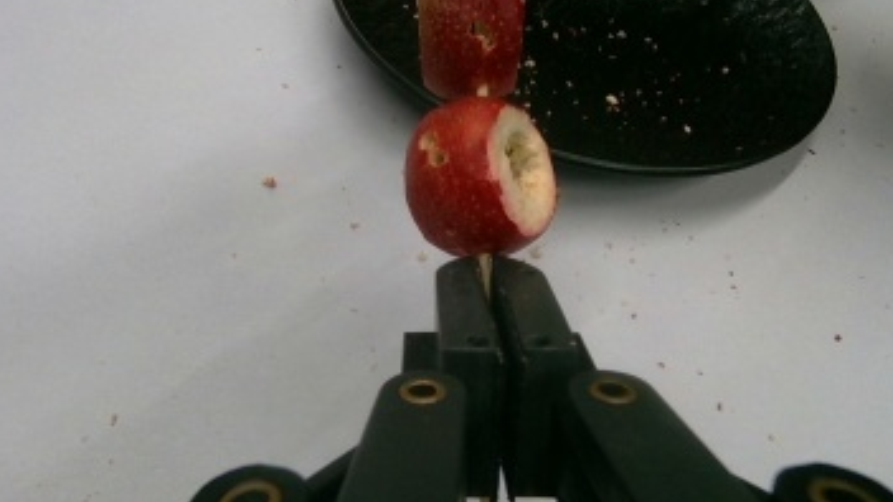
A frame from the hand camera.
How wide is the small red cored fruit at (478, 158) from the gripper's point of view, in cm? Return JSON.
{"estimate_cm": 2.4}

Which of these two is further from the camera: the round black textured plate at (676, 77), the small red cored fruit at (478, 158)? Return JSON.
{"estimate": "round black textured plate"}

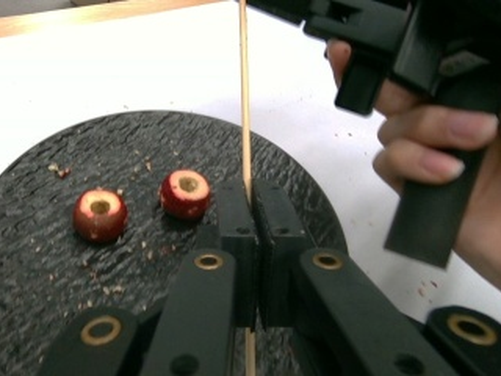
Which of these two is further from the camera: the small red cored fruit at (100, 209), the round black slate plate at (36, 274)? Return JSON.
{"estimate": "small red cored fruit"}

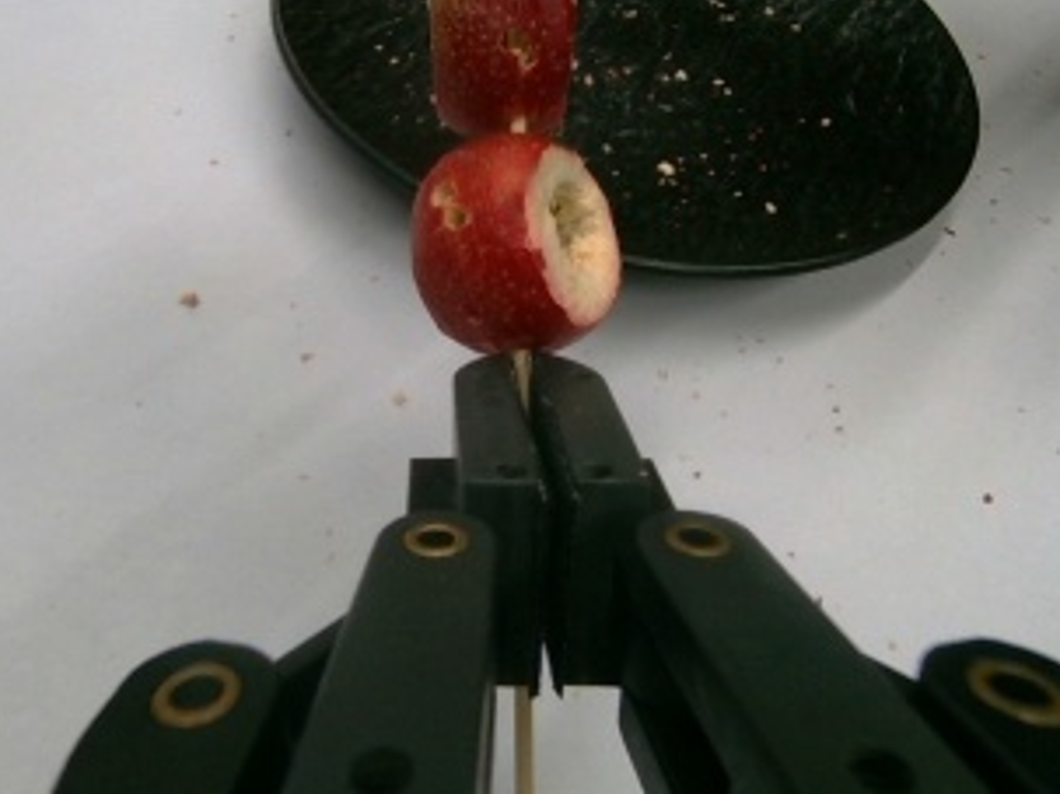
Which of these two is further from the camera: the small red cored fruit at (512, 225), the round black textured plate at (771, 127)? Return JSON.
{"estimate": "round black textured plate"}

